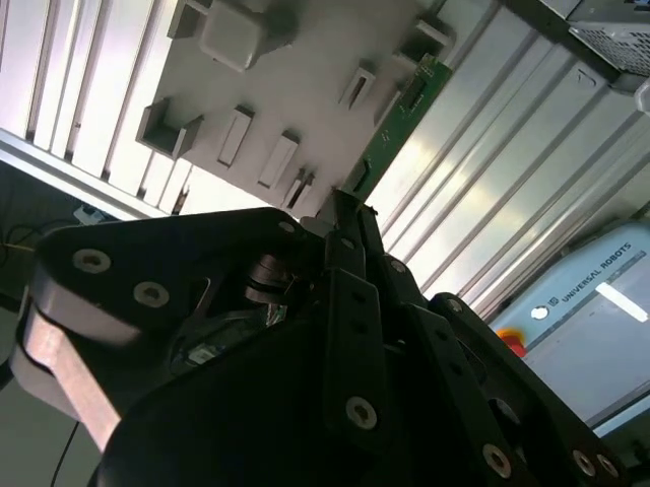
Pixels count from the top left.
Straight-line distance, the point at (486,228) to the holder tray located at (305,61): 24.1 cm.
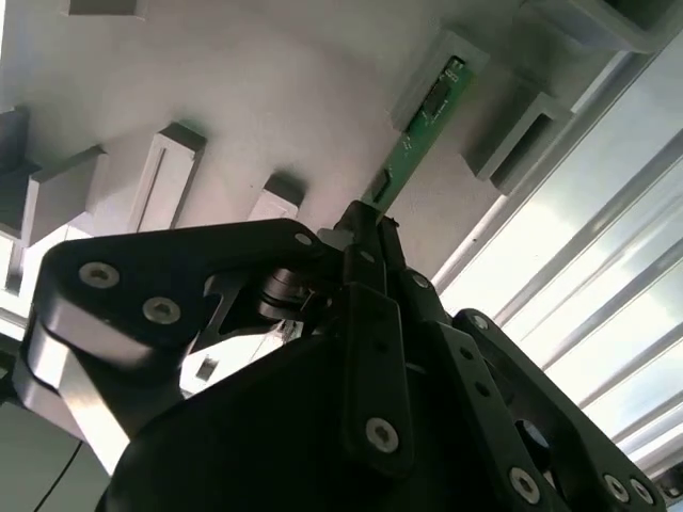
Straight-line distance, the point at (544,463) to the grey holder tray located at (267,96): 15.1 cm.
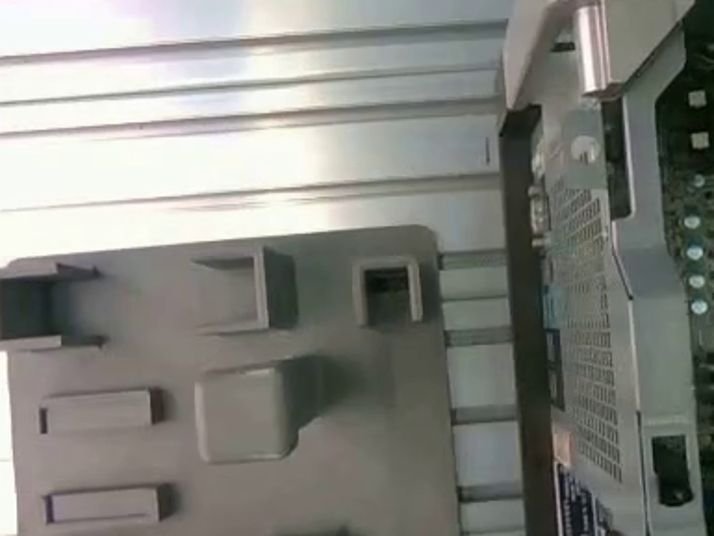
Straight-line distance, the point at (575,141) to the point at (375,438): 19.8 cm.
